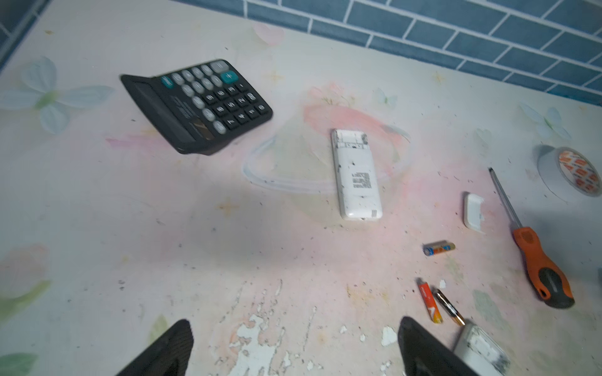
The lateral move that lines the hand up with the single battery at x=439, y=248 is 20 centimeters right.
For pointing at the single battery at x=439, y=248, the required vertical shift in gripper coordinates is down.
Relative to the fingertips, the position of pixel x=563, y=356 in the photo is lower.
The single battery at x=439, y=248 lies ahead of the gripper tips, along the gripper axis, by 16 centimeters.
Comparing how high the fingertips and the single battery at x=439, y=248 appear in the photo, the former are lower.
